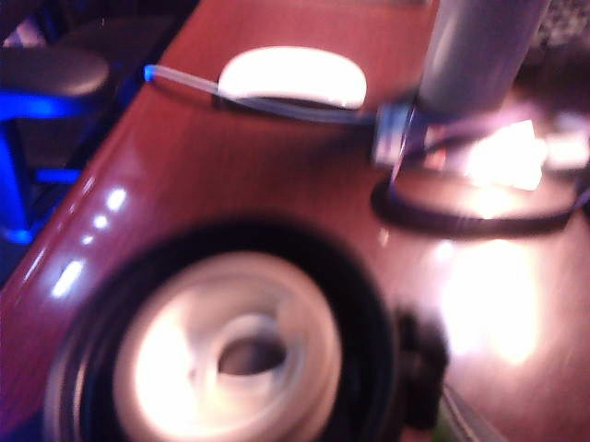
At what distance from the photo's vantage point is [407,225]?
24.2 centimetres

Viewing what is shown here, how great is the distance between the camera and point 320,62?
1.101ft

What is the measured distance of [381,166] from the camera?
0.903ft

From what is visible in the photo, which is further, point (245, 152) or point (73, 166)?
point (73, 166)

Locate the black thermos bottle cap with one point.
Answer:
[240,360]

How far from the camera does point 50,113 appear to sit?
44.4 centimetres

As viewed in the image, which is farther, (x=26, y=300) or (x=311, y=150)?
(x=311, y=150)

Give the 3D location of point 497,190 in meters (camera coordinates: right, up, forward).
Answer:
(0.124, 0.019, 0.265)

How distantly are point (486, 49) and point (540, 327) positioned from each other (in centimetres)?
17.8

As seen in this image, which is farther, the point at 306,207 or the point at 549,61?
the point at 549,61

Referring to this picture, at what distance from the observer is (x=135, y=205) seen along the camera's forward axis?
9.66 inches

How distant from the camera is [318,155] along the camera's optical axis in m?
0.282

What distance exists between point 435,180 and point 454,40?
0.098 m

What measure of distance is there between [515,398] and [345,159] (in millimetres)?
166

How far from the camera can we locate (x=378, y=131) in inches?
11.57

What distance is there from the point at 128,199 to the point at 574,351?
0.246 m

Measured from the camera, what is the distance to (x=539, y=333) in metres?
0.199

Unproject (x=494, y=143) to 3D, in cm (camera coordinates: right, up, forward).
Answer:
(13.2, 5.2, 28.5)
